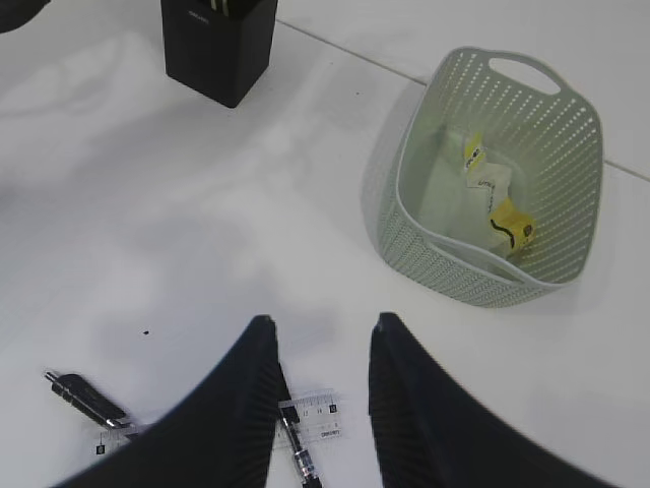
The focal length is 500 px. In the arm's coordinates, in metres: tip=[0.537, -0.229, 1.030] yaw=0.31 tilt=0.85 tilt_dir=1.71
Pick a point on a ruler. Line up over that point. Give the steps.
Ruler: at (319, 409)
Going straight down, the gripper lands at: (247, 404)
Error right in the image ≈ 0.049 m
Error up in the image ≈ -0.003 m
Image right, in the arm's axes = (cos(yaw), sin(yaw)) = (cos(0.31), sin(0.31)) = (0.952, 0.305)
Image up, in the arm's axes = (-sin(yaw), cos(yaw)) = (-0.305, 0.952)
Move = error right · image right + error up · image up = 0.049 · (0.952, 0.305) + (-0.003) · (-0.305, 0.952) = (0.048, 0.012) m
New position = tip + move = (0.537, -0.229) + (0.048, 0.012) = (0.585, -0.217) m
Length of the move = √(0.048² + 0.012²) = 0.049 m
Lined up before moving (within 0.02 m)? 0.049 ≥ 0.02, so no
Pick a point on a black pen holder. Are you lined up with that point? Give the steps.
Black pen holder: at (217, 55)
Going straight down, the gripper lands at: (247, 404)
Error right in the image ≈ -0.039 m
Error up in the image ≈ 0.275 m
Image right, in the arm's axes = (cos(yaw), sin(yaw)) = (cos(0.31), sin(0.31)) = (0.952, 0.305)
Image up, in the arm's axes = (-sin(yaw), cos(yaw)) = (-0.305, 0.952)
Move = error right · image right + error up · image up = -0.039 · (0.952, 0.305) + 0.275 · (-0.305, 0.952) = (-0.121, 0.250) m
New position = tip + move = (0.537, -0.229) + (-0.121, 0.250) = (0.416, 0.021) m
Length of the move = √((-0.121)² + 0.250²) = 0.278 m
Lined up (within 0.02 m)? 0.278 ≥ 0.02, so no
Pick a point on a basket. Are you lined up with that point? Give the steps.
Basket: at (546, 136)
Going straight down, the gripper lands at: (247, 404)
Error right in the image ≈ 0.273 m
Error up in the image ≈ 0.241 m
Image right, in the arm's axes = (cos(yaw), sin(yaw)) = (cos(0.31), sin(0.31)) = (0.952, 0.305)
Image up, in the arm's axes = (-sin(yaw), cos(yaw)) = (-0.305, 0.952)
Move = error right · image right + error up · image up = 0.273 · (0.952, 0.305) + 0.241 · (-0.305, 0.952) = (0.186, 0.313) m
New position = tip + move = (0.537, -0.229) + (0.186, 0.313) = (0.723, 0.084) m
Length of the move = √(0.186² + 0.313²) = 0.364 m
Lined up (within 0.02 m)? 0.364 ≥ 0.02, so no
